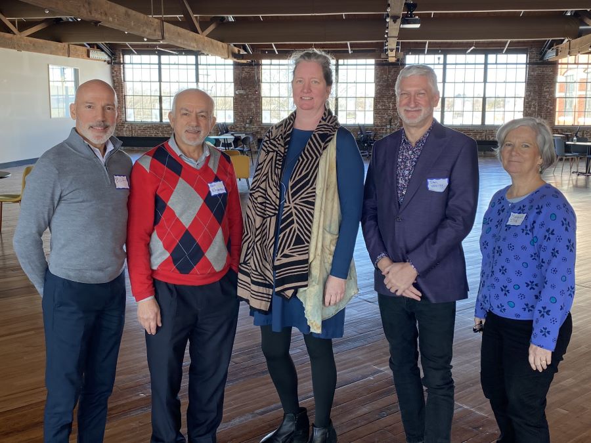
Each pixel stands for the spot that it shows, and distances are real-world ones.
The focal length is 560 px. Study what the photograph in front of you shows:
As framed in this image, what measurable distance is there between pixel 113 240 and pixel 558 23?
51.7 ft

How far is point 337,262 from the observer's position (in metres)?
2.11

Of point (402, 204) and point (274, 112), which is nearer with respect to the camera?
point (402, 204)

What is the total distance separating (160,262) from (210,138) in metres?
12.8

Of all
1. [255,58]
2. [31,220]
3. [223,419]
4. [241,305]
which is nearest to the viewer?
[31,220]

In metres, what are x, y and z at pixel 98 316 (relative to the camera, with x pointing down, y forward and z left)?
(0.36, 2.10, 0.75)

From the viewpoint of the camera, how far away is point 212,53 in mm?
15812

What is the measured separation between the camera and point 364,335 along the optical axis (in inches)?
152

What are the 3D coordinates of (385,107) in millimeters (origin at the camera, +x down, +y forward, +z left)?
(-4097, 20031, -3232)

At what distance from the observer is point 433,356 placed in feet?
6.95

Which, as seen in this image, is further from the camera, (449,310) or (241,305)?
(241,305)

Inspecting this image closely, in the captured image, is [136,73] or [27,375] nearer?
[27,375]

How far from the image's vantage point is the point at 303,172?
6.82ft

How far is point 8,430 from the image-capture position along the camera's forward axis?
2588 mm

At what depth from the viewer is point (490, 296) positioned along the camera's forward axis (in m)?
2.03

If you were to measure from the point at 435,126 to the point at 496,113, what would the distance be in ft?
63.2

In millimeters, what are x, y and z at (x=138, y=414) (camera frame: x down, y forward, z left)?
(958, 2756, 777)

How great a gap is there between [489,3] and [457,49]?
789 cm

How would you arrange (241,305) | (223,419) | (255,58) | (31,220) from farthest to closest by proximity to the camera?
(255,58) > (241,305) > (223,419) > (31,220)

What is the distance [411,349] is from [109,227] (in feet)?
4.11

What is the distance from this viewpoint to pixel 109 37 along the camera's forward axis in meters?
15.8

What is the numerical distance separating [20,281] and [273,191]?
390 centimetres

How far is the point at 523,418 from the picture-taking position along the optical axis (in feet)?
6.41
